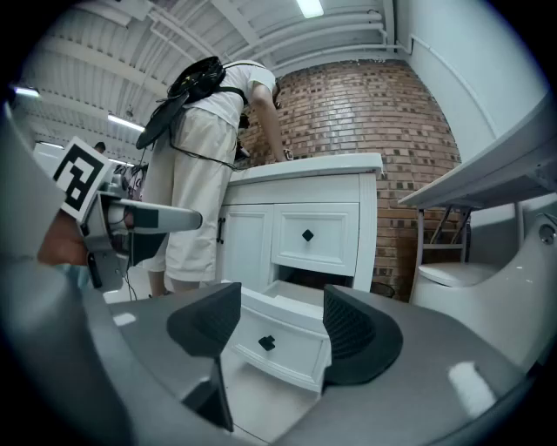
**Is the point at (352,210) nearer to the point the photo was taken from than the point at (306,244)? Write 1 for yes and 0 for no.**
1

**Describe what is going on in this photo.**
A person in a white top and light trousers, wearing a black backpack, stands at a white cabinet in front of a brick wall. One of the cabinet's lower drawers is pulled open. The dark jaws of a gripper are in the foreground, and there is a white table or desk on the right.

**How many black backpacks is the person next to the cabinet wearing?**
One

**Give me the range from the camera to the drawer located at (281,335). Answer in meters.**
0.206 m

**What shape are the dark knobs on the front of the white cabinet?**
Diamond-shaped

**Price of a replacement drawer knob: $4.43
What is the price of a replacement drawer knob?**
A replacement drawer knob costs $4.43.

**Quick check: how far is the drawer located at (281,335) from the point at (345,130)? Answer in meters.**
1.165 m

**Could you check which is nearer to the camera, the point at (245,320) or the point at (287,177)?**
the point at (245,320)

